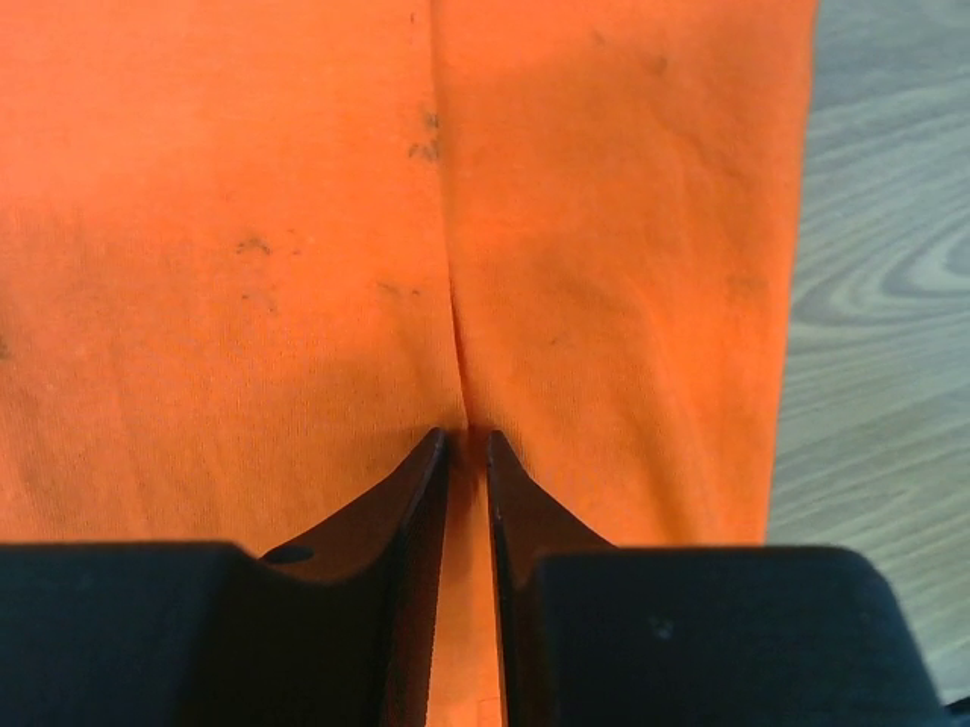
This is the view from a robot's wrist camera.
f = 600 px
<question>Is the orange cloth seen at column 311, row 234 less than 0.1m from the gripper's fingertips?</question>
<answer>yes</answer>
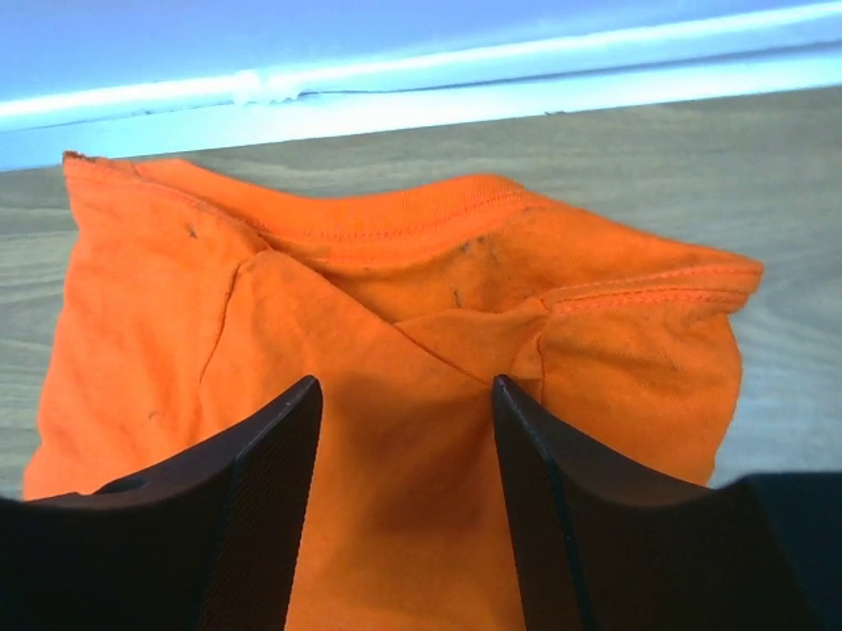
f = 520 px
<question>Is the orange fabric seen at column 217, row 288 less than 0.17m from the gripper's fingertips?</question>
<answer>yes</answer>
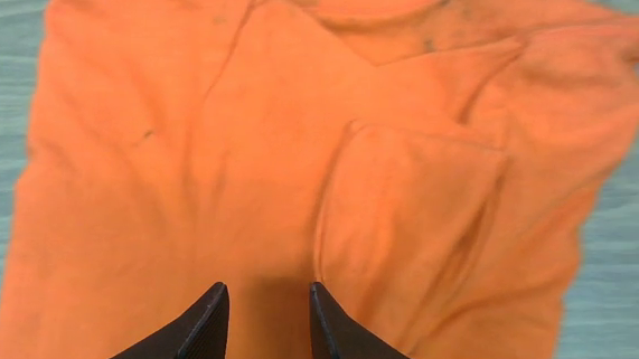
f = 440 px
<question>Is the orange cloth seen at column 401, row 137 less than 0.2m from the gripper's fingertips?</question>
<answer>yes</answer>
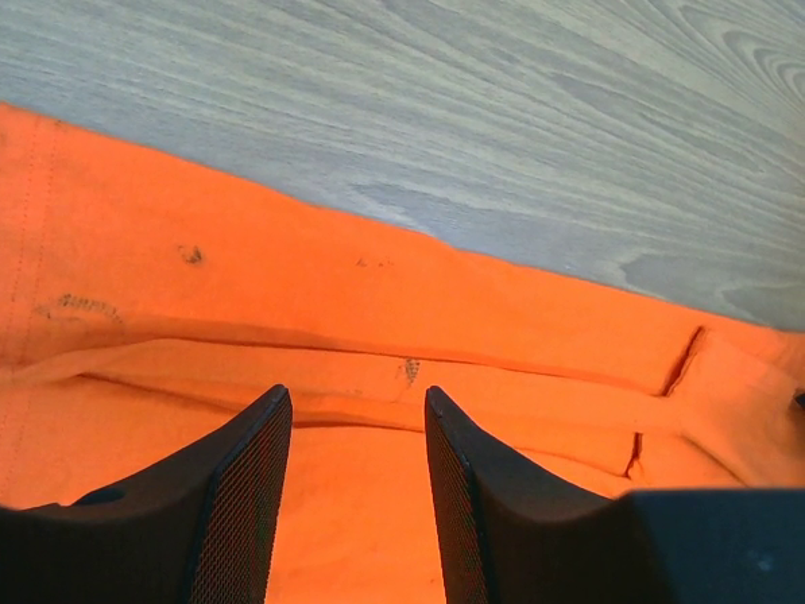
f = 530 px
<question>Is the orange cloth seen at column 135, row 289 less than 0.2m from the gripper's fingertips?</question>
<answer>yes</answer>
